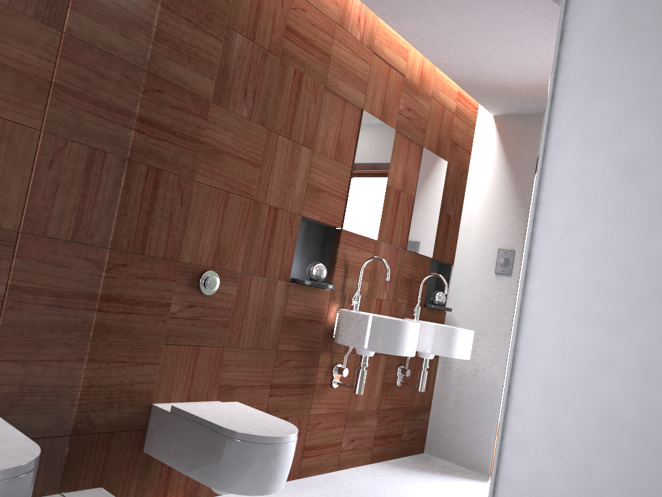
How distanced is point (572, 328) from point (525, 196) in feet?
0.84

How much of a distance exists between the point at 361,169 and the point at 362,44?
318mm

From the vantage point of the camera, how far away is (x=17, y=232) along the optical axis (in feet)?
5.70

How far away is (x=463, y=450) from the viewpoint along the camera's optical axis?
3.51ft

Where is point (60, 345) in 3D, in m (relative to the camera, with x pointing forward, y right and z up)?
(1.86, -0.88, -0.32)

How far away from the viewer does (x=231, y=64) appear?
1714mm

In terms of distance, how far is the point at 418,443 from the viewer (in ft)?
3.70

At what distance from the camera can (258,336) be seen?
1.45m

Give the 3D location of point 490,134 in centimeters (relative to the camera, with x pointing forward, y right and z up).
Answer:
(114, 32, 23)

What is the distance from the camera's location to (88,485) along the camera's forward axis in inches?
71.0

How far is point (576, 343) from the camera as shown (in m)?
1.00

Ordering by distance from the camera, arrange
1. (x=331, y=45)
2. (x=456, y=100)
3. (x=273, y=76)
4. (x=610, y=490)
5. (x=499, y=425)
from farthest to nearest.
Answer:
1. (x=273, y=76)
2. (x=331, y=45)
3. (x=456, y=100)
4. (x=499, y=425)
5. (x=610, y=490)

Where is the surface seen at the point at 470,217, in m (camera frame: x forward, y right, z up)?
(1.14, 0.28, 0.06)

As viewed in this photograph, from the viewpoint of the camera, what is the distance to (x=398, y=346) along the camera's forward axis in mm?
1193

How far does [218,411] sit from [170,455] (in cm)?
22

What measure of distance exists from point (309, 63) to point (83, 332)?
1.16m

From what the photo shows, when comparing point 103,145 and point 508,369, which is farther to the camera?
point 103,145

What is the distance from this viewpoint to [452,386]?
3.62 feet

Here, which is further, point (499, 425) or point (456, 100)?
point (456, 100)

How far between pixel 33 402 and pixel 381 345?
123 centimetres

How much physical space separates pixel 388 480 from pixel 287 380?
340mm

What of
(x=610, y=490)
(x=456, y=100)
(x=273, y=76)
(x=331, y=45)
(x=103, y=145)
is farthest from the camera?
(x=103, y=145)

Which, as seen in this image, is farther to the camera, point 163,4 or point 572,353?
point 163,4
